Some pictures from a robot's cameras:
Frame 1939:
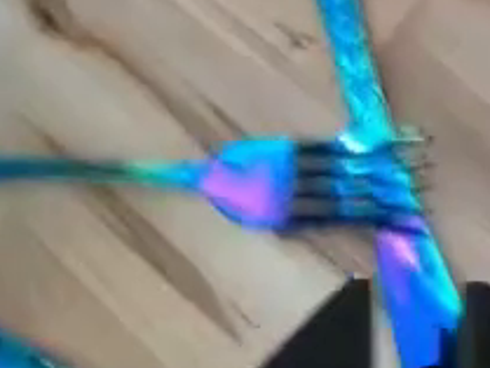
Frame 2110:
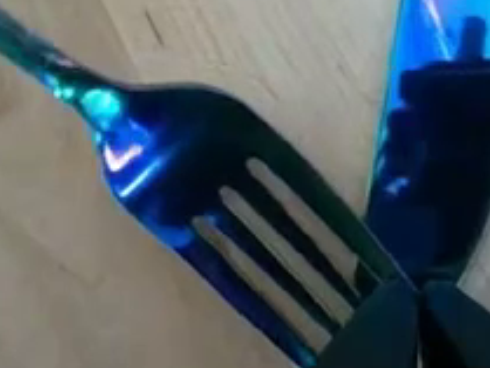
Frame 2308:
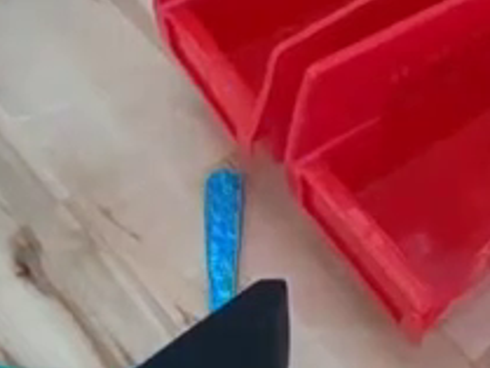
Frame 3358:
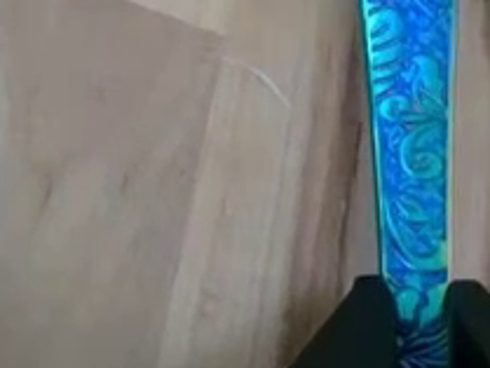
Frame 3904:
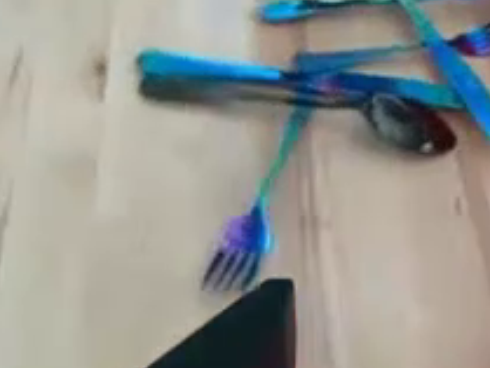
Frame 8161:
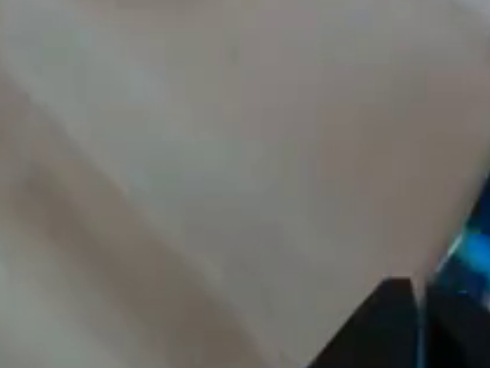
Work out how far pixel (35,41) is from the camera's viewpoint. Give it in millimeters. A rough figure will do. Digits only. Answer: 153
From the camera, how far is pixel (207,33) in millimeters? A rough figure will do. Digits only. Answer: 145
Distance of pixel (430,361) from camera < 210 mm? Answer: Yes.
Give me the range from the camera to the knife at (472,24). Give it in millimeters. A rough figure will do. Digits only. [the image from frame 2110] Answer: 105
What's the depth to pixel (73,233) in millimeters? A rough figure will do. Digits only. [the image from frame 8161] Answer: 154
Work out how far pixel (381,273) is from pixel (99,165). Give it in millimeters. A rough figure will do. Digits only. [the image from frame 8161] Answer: 58
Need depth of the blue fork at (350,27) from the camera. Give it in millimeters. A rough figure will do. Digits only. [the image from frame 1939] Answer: 218
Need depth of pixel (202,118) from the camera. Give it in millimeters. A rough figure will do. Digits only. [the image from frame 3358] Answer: 111
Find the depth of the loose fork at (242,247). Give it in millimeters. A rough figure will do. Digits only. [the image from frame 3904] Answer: 426
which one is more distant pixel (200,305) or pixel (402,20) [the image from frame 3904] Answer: pixel (402,20)
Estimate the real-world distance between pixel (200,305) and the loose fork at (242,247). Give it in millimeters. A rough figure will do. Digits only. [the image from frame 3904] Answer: 42
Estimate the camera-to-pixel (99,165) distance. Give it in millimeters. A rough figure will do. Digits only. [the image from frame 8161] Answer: 151
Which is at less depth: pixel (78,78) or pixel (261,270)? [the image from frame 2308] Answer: pixel (261,270)
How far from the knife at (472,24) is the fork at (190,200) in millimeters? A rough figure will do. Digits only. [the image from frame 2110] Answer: 48
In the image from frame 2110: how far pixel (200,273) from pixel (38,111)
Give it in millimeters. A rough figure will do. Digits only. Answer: 37
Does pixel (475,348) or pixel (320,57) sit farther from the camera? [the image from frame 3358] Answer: pixel (320,57)
